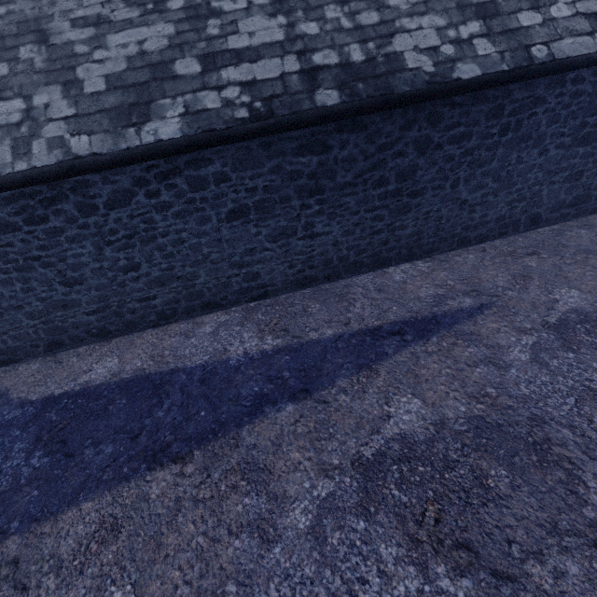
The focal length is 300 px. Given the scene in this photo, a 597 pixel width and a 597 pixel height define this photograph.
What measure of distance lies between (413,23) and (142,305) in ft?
20.0

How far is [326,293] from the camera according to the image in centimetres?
559

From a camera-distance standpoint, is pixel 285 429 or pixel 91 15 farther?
pixel 91 15

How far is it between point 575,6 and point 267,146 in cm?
511

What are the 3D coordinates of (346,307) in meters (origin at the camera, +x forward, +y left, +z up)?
(5.18, -0.83, -0.15)

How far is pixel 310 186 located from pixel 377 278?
7.11ft

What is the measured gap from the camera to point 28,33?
4.15m

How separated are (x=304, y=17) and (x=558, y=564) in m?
6.69

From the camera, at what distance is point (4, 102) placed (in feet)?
12.7

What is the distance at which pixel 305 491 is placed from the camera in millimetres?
3020

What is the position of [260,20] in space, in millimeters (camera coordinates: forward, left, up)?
(4234, 536, 3950)

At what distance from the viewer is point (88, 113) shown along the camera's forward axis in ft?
12.7

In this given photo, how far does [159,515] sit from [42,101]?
17.2 ft

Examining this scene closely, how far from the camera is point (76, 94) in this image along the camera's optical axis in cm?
392

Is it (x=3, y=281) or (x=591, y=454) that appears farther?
(x=3, y=281)

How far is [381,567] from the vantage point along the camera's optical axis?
248 cm

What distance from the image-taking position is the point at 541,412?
327 cm

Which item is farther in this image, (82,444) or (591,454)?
(82,444)

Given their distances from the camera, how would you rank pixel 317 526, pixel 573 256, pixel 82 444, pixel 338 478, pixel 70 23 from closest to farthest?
pixel 317 526 → pixel 338 478 → pixel 82 444 → pixel 70 23 → pixel 573 256

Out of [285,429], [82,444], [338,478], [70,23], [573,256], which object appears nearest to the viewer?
[338,478]

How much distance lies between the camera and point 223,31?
165 inches

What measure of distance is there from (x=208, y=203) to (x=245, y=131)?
117 cm

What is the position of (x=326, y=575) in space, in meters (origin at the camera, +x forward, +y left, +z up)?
(2.50, -0.23, -2.31)
